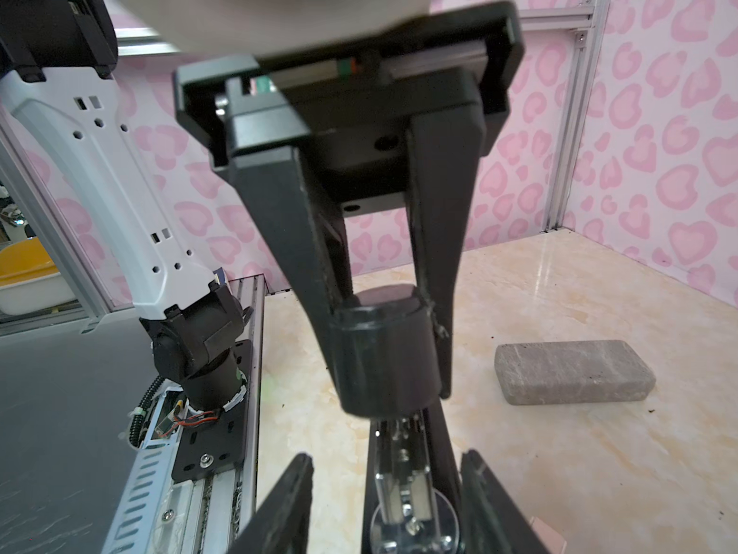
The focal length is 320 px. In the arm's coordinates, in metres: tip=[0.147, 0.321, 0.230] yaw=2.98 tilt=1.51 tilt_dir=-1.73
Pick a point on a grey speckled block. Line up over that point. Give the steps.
Grey speckled block: pixel (565, 371)
Where the gripper would land: (380, 468)
Error right in the picture ≈ 0.197 m
Error up in the picture ≈ 0.211 m
Picture right, in the arm's axes = (cos(yaw), sin(yaw)) = (cos(2.98), sin(2.98)) = (-0.987, 0.161)
Picture up, in the arm's axes = (-sin(yaw), cos(yaw)) = (-0.161, -0.987)
Move = error right × picture right + error up × picture up = 0.197 × (-0.987, 0.161) + 0.211 × (-0.161, -0.987) = (-0.228, -0.177) m
Target = tip + move = (0.147, 0.321) + (-0.228, -0.177) = (-0.081, 0.144) m
Distance to move = √((-0.228)² + (-0.177)²) = 0.289 m
Lined up to begin with (within 0.02 m)? 0.289 ≥ 0.02, so no
